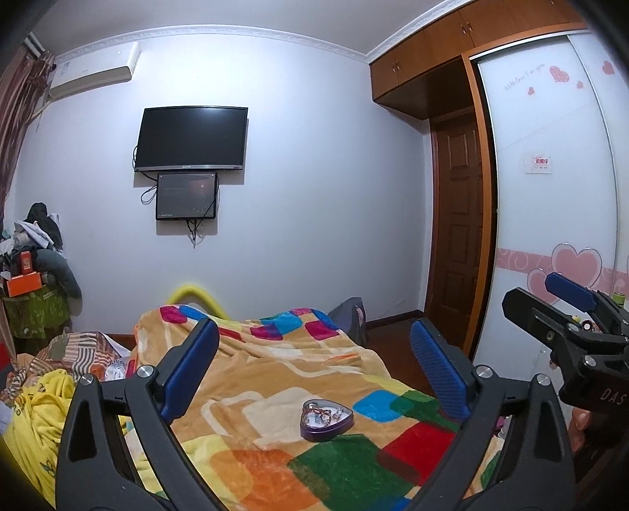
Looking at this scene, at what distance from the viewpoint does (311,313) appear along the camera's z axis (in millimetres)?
994

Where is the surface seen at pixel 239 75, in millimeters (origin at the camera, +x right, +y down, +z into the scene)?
(-537, -1258, 1313)

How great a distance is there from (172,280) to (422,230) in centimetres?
214.2

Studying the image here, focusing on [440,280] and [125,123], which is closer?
[125,123]

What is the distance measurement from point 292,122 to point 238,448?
5.751ft

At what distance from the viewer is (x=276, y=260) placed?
162.3 centimetres

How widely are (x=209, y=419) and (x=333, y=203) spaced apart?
5.187ft

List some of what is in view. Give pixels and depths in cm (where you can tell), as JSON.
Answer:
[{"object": "TV", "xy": [192, 138], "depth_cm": 122.1}, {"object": "yellow blanket", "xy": [35, 416]}, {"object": "purple heart-shaped tin", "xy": [326, 421], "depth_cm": 36.2}]

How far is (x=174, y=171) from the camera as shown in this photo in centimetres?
122.5

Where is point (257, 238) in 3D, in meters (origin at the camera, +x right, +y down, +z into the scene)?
(-0.377, -0.096, 1.551)

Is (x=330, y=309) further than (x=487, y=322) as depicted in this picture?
Yes

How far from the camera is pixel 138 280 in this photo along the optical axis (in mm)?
1257

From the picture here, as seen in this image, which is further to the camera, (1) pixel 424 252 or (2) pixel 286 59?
(1) pixel 424 252

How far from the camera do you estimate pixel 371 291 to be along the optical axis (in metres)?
1.988

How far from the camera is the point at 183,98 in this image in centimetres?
119.7

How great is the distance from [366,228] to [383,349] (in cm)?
95.8

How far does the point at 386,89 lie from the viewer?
156.8cm

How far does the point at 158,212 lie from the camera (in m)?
1.210
